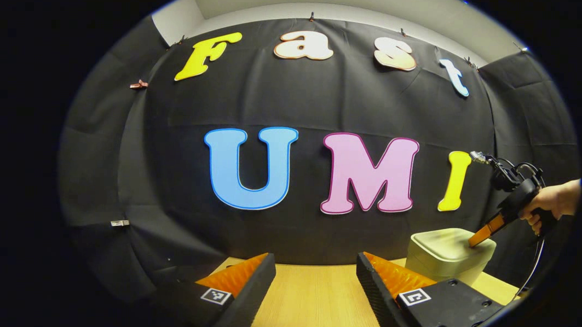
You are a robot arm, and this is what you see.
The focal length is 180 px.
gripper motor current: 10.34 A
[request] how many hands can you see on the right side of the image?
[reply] There is one hand.
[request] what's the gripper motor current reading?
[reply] The gripper motor current is 10.34 A.
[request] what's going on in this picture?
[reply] A fisheye view past two gripper fingers shows a wooden table, a black backdrop with colourful letters spelling "Fast UMI", and a hand holding a device by a pale green container.
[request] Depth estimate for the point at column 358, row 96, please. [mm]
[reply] ~556 millimeters
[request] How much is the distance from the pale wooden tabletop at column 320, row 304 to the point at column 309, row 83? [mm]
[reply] ~853 millimeters
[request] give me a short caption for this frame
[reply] Gripper view of a decorated black backdrop
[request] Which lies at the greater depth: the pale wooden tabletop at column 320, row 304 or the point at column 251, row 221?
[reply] the point at column 251, row 221
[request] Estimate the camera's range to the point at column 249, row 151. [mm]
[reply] ~586 millimeters
